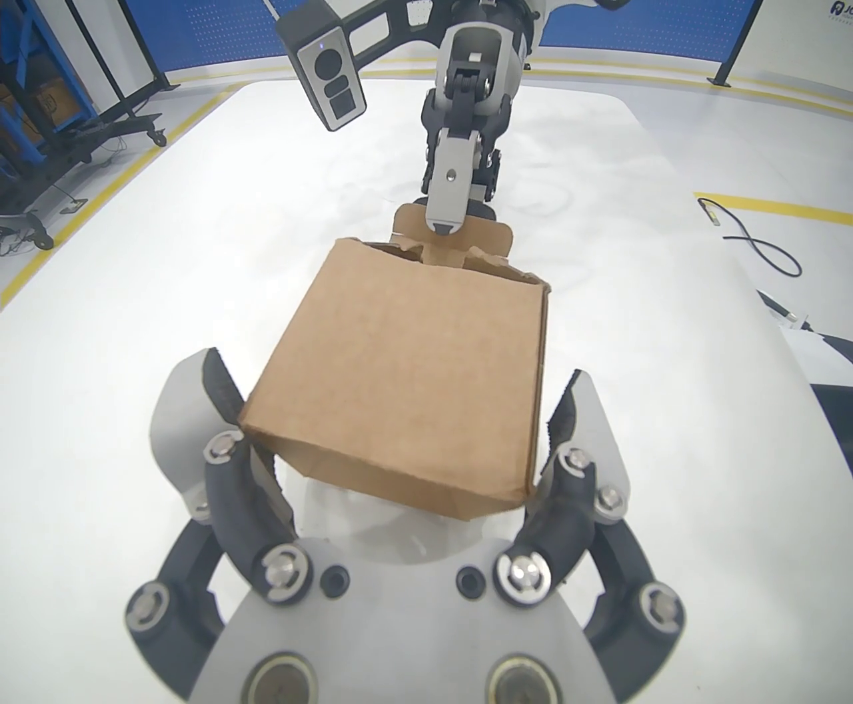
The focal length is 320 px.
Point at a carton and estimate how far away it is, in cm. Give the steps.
Pixel: (406, 375)
Opposite edges: (291, 320), (540, 388)
Apparent size = √((540 − 291)² + (388 − 320)²) = 258 px
Physical size ≈ 8.4 cm
Distance = focal length × physical size / apparent size = 320 × 8.4 / 258 = 10.4 cm
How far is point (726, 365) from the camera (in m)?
0.192
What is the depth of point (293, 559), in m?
0.060
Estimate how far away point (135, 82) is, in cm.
224.7
